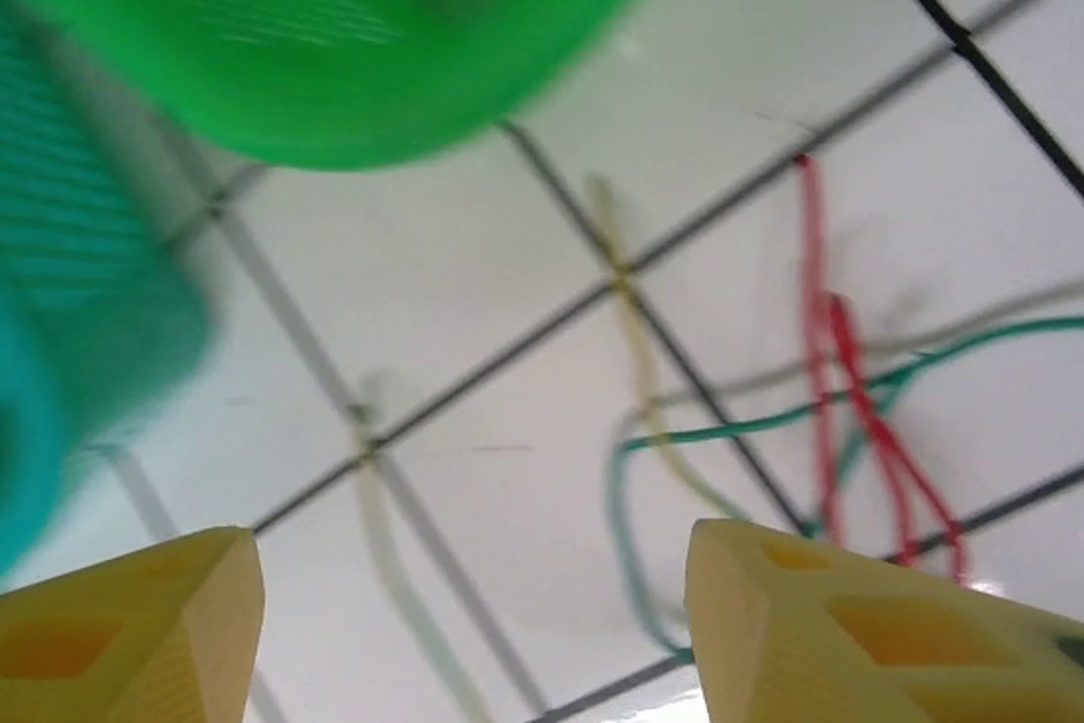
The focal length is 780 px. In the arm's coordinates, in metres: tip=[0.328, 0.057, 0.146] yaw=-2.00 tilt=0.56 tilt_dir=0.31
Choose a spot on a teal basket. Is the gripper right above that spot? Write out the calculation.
Teal basket: pixel (8, 303)
Going straight down, the gripper lands at: (659, 369)
Offset right in the image: about -0.120 m
Offset up in the image: about 0.027 m
Image right, in the arm's axes = (cos(yaw), sin(yaw)) = (cos(-2.00), sin(-2.00)) = (-0.416, -0.909)
Image up, in the arm's axes = (-sin(yaw), cos(yaw)) = (0.909, -0.416)
Move = offset right * image right + offset up * image up = -0.120 * (-0.416, -0.909) + 0.027 * (0.909, -0.416) = (0.074, 0.098) m
New position = tip + move = (0.328, 0.057) + (0.074, 0.098) = (0.402, 0.155) m
Length of the move = sqrt(0.074^2 + 0.098^2) = 0.123 m
Lined up (within 0.02 m)? 0.123 >= 0.02, so no
